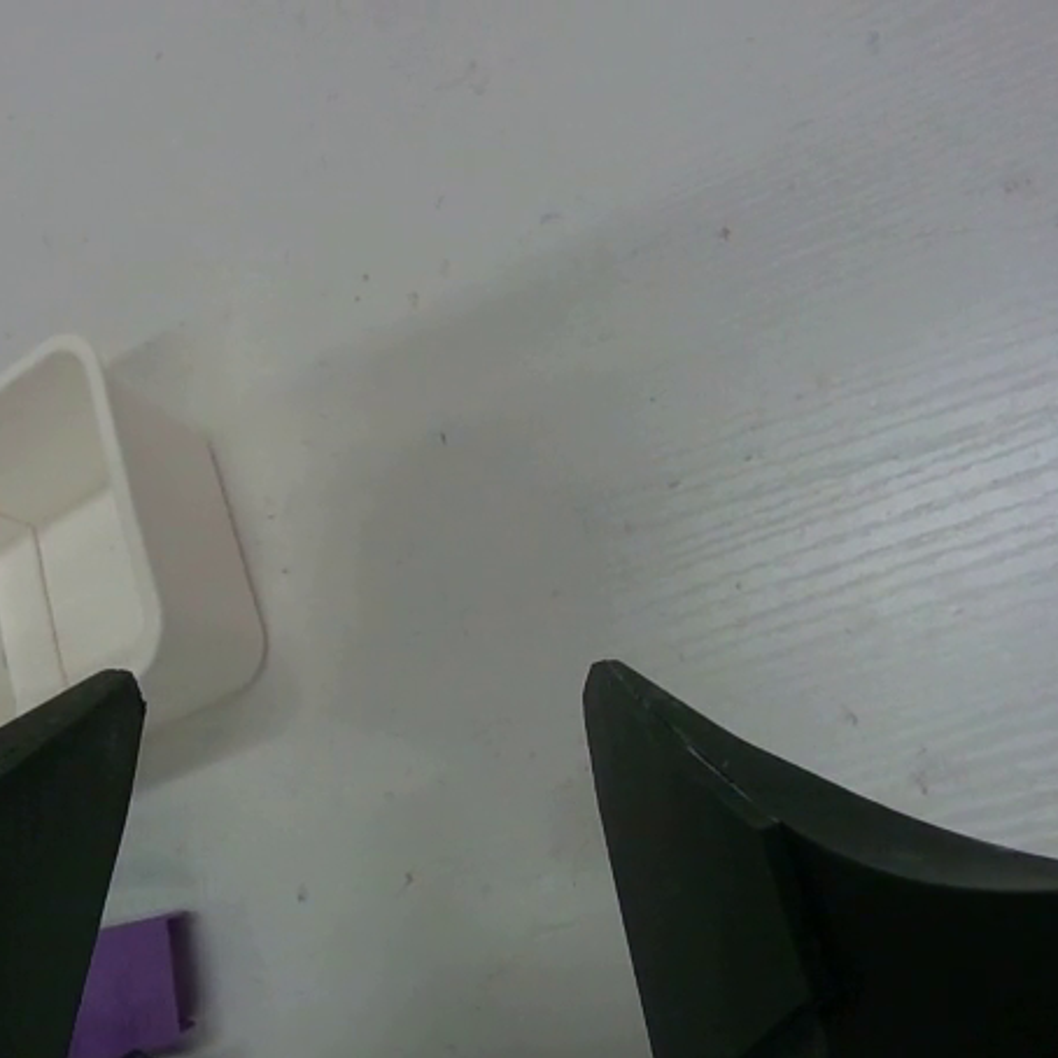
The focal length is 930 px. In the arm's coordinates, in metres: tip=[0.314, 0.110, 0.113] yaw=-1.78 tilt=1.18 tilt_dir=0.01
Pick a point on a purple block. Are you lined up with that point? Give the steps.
Purple block: at (138, 989)
Spot straight below the gripper: (547, 723)
Error right in the picture ≈ -0.105 m
Error up in the picture ≈ -0.065 m
Picture right, in the arm's axes = (cos(yaw), sin(yaw)) = (cos(-1.78), sin(-1.78)) = (-0.208, -0.978)
Picture up, in the arm's axes = (-sin(yaw), cos(yaw)) = (0.978, -0.208)
Move = error right × picture right + error up × picture up = -0.105 × (-0.208, -0.978) + (-0.065) × (0.978, -0.208) = (-0.042, 0.116) m
Target = tip + move = (0.314, 0.110) + (-0.042, 0.116) = (0.272, 0.226) m
Length of the move = √((-0.042)² + 0.116²) = 0.123 m
Lined up (within 0.02 m)? 0.123 ≥ 0.02, so no
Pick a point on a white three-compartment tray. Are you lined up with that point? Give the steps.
White three-compartment tray: at (50, 541)
Spot straight below the gripper: (547, 723)
Error right in the picture ≈ -0.170 m
Error up in the picture ≈ 0.068 m
Picture right, in the arm's axes = (cos(yaw), sin(yaw)) = (cos(-1.78), sin(-1.78)) = (-0.208, -0.978)
Picture up, in the arm's axes = (-sin(yaw), cos(yaw)) = (0.978, -0.208)
Move = error right × picture right + error up × picture up = -0.170 × (-0.208, -0.978) + 0.068 × (0.978, -0.208) = (0.102, 0.152) m
Target = tip + move = (0.314, 0.110) + (0.102, 0.152) = (0.416, 0.262) m
Length of the move = √(0.102² + 0.152²) = 0.183 m
Lined up (within 0.02 m)? 0.183 ≥ 0.02, so no
